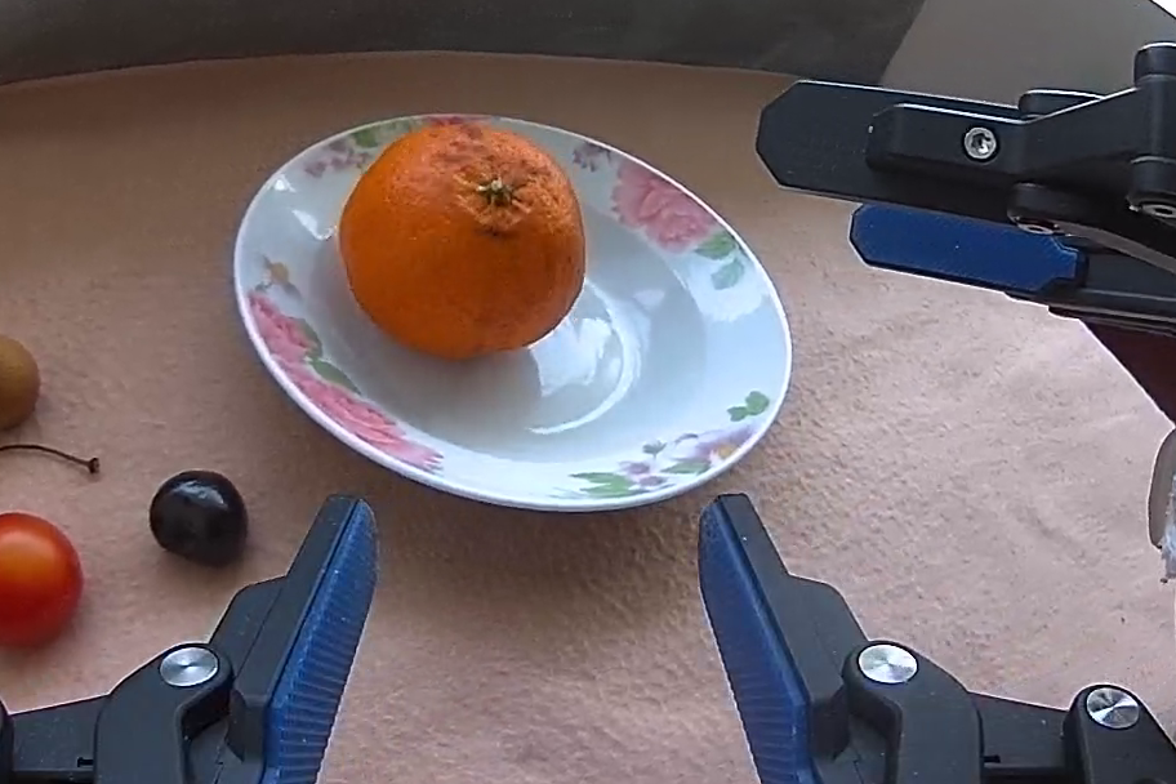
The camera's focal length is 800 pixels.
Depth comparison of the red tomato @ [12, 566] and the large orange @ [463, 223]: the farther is the large orange.
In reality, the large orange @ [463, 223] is 7 cm wide.
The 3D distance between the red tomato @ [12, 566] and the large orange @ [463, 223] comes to 15 cm.
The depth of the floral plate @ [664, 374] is 26 cm.
